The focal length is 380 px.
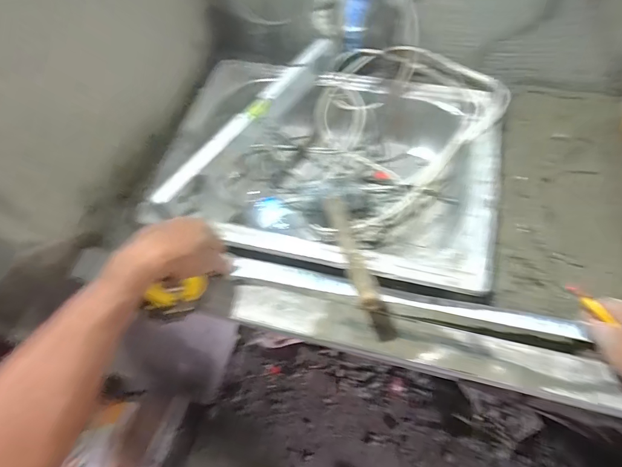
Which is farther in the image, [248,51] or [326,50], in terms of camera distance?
[248,51]

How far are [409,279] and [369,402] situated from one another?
0.944 meters

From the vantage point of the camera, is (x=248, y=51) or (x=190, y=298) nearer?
(x=190, y=298)

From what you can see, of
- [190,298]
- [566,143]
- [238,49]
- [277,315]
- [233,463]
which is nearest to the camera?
[190,298]

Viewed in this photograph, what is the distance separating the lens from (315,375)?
134.1cm

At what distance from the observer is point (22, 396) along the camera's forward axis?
0.279 meters

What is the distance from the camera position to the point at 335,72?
70.7cm

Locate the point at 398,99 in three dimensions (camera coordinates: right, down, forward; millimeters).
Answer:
(162, -247, 698)

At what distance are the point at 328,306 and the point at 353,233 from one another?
0.711ft

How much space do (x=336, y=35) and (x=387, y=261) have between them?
1.378 feet

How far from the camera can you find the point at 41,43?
451 millimetres

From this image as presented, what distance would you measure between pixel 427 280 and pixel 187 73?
56.6 centimetres

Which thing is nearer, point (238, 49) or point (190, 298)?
point (190, 298)

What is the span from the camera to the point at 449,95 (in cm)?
67.4

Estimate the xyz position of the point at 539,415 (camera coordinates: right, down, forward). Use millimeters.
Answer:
(738, 587, 1207)

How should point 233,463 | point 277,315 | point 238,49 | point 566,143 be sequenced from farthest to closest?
point 233,463 > point 238,49 > point 566,143 > point 277,315

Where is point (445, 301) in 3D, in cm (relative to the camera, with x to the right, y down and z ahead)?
(17.4, 8.8, 48.6)

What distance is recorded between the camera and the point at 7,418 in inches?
10.62

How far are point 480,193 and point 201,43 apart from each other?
570 millimetres

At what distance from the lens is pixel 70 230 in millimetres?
539

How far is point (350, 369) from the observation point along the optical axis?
1.343 meters

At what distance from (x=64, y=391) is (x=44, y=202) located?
28.5 centimetres

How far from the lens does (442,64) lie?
671 mm
